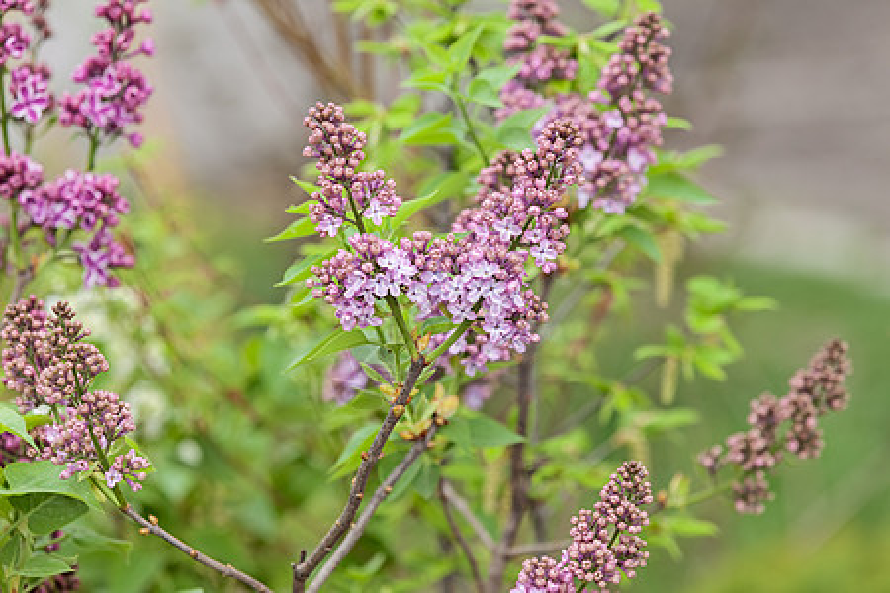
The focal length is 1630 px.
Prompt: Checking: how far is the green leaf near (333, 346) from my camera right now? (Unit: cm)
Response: roughly 76.2 cm

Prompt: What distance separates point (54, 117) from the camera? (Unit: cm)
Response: roughly 94.9 cm

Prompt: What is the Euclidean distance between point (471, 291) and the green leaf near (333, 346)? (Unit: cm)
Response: roughly 7.9 cm

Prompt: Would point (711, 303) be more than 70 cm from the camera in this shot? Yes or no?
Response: yes

